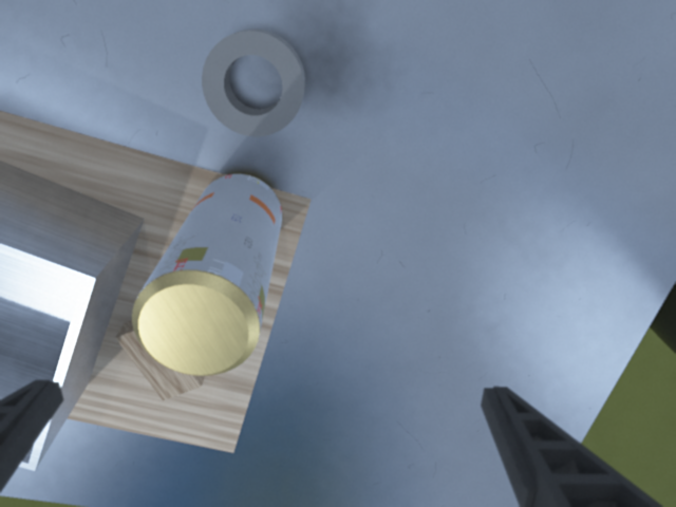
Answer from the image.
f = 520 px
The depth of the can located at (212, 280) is 206mm.
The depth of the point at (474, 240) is 348mm.
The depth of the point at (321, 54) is 294mm.
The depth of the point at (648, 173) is 330mm.
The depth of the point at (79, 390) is 366mm.
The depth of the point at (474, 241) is 349mm.
